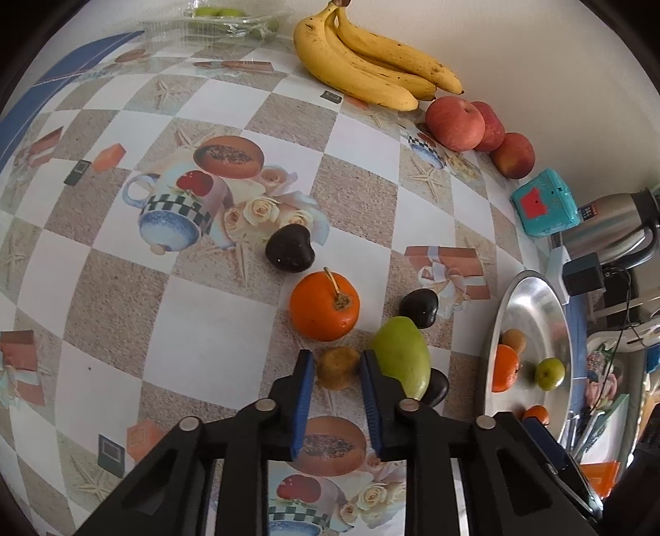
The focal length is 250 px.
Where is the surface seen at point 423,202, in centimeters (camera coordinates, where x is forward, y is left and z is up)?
(20.1, -7.7, 7.6)

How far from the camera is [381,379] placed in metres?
0.097

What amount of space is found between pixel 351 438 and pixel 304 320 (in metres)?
0.080

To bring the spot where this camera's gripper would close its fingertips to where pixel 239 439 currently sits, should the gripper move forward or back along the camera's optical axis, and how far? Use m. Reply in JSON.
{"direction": "back", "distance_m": 0.071}

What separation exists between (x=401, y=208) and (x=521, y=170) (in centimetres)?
27.6

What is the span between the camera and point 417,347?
0.128m

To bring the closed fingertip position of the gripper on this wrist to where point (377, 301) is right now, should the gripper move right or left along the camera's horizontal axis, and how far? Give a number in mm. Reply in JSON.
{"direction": "right", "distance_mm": 28}

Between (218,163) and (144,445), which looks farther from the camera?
(218,163)

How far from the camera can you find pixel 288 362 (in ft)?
0.443

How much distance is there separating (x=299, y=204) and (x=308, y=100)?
0.407ft

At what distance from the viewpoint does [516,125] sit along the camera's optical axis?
286mm

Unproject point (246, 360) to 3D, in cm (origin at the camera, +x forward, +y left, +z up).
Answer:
(12.7, 4.7, -3.8)

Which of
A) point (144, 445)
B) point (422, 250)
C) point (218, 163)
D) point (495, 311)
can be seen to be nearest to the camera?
point (144, 445)

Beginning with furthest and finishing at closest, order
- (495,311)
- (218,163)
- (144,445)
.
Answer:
(495,311)
(218,163)
(144,445)

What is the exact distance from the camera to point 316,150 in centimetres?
17.4

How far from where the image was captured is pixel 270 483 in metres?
0.110

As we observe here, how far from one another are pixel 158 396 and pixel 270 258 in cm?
10.0

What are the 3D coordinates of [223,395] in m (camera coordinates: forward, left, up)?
(0.118, 0.059, -0.056)

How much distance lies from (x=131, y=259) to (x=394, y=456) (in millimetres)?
162

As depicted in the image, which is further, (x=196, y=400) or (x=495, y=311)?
(x=495, y=311)

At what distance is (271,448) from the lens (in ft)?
0.208

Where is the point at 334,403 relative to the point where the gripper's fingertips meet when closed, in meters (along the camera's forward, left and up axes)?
(0.008, 0.000, -0.031)

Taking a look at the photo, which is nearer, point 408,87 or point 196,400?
point 196,400

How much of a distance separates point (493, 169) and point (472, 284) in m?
0.234

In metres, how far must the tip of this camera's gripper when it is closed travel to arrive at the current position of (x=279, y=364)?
0.031

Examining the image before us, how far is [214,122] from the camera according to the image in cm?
15.0

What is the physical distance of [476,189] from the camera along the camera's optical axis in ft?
0.812
